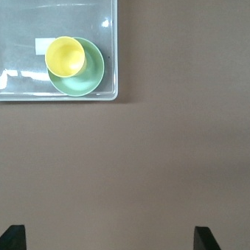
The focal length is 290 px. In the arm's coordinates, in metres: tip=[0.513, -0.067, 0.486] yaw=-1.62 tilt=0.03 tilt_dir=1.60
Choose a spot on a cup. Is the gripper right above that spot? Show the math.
Cup: at (65, 56)
Going straight down, the gripper lands at: (129, 144)
Error right in the image ~ -0.112 m
Error up in the image ~ 0.180 m
Image right, in the arm's axes = (cos(yaw), sin(yaw)) = (cos(-1.62), sin(-1.62)) = (-0.049, -0.999)
Image up, in the arm's axes = (-sin(yaw), cos(yaw)) = (0.999, -0.049)
Move = error right * image right + error up * image up = -0.112 * (-0.049, -0.999) + 0.180 * (0.999, -0.049) = (0.185, 0.103) m
Target = tip + move = (0.513, -0.067) + (0.185, 0.103) = (0.698, 0.036) m
Length of the move = sqrt(0.185**2 + 0.103**2) = 0.212 m
Lined up (within 0.02 m)? 0.212 >= 0.02, so no
